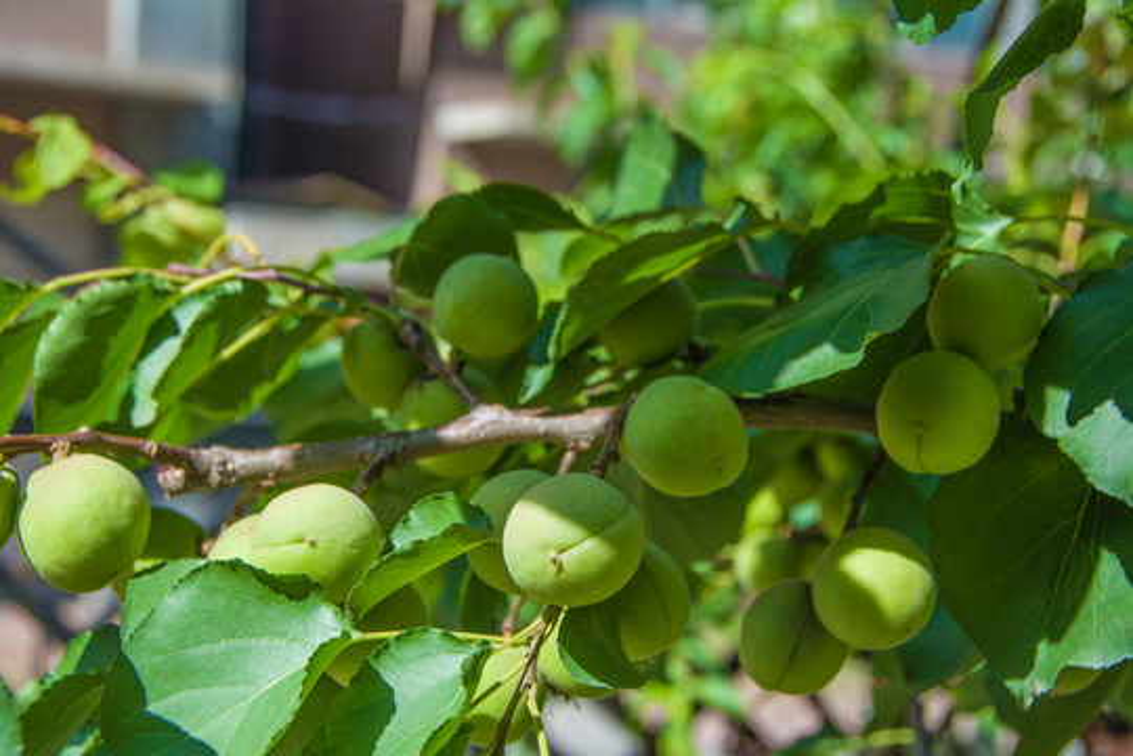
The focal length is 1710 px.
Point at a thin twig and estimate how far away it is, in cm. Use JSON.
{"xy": [863, 490], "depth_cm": 49.2}
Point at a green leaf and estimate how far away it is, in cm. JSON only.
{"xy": [823, 328], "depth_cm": 44.5}
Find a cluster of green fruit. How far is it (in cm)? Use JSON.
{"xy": [959, 368], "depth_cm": 44.2}
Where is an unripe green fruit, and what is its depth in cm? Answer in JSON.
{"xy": [573, 540], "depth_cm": 40.5}
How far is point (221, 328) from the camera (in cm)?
50.2
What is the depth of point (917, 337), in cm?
47.7
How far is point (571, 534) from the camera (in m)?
0.405
